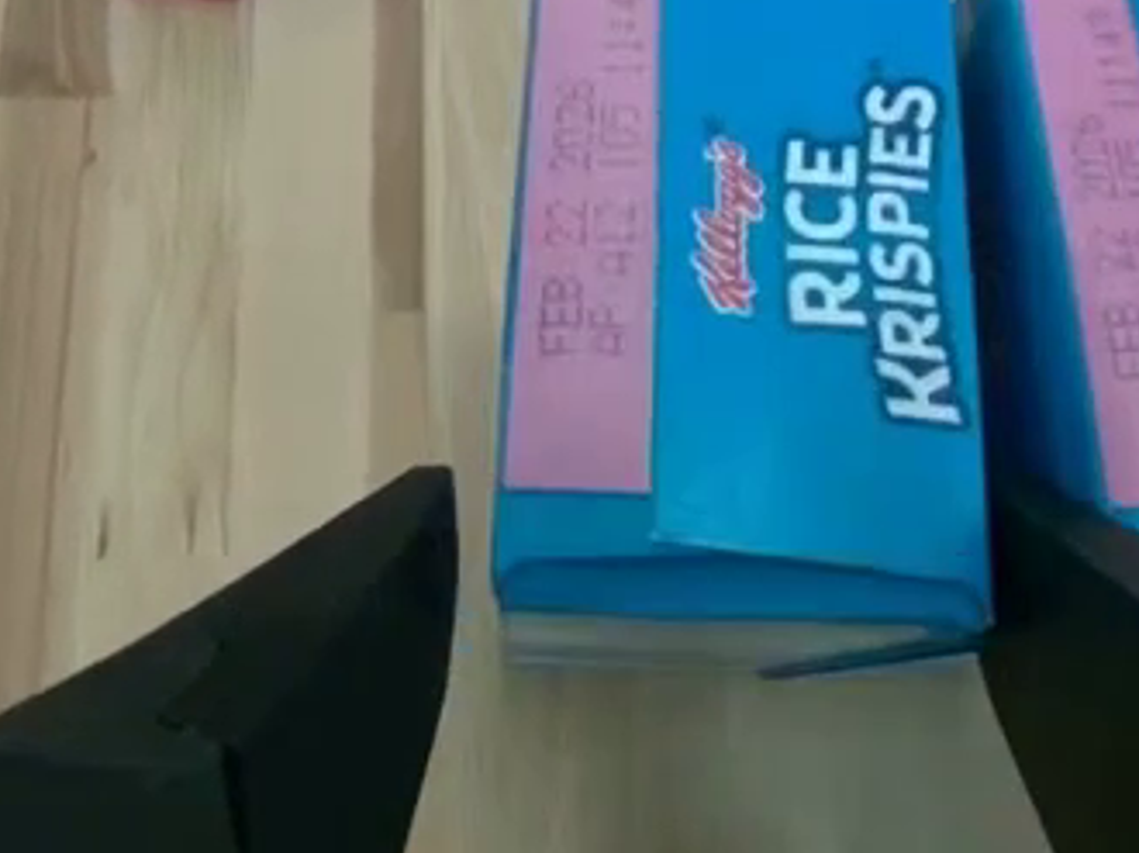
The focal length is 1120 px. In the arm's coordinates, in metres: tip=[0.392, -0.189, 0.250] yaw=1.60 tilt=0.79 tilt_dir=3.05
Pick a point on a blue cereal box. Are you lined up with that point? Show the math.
Blue cereal box: pixel (740, 412)
Spot straight below the gripper: (719, 519)
Gap right in the image ≈ -0.003 m
Gap up in the image ≈ 0.003 m
Image right, in the arm's axes = (cos(yaw), sin(yaw)) = (cos(1.60), sin(1.60)) = (-0.029, 1.000)
Image up, in the arm's axes = (-sin(yaw), cos(yaw)) = (-1.000, -0.029)
Move = gap right × image right + gap up × image up = -0.003 × (-0.029, 1.000) + 0.003 × (-1.000, -0.029) = (-0.003, -0.003) m
New position = tip + move = (0.392, -0.189) + (-0.003, -0.003) = (0.389, -0.192) m
Length of the move = √((-0.003)² + (-0.003)²) = 0.004 m
Lined up (within 0.02 m)? 0.004 < 0.02, so yes
